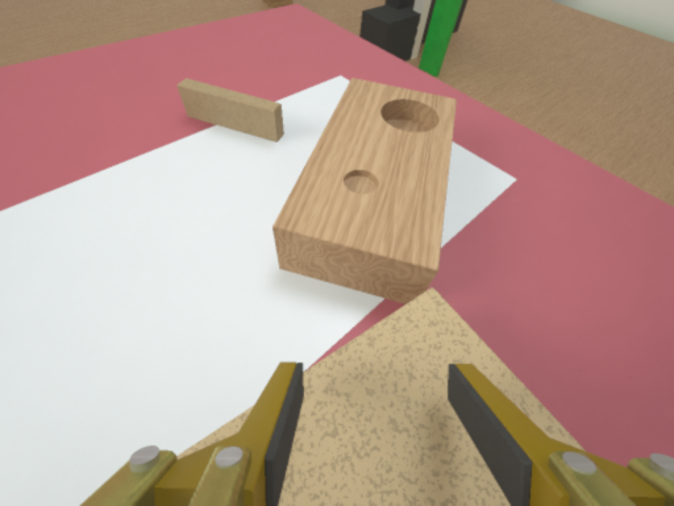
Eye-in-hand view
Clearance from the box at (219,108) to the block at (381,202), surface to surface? 4.5 cm
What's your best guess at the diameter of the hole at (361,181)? 2.0 cm
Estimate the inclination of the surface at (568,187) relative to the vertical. 90°
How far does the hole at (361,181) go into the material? 0.5 cm
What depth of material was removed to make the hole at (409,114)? 1.6 cm
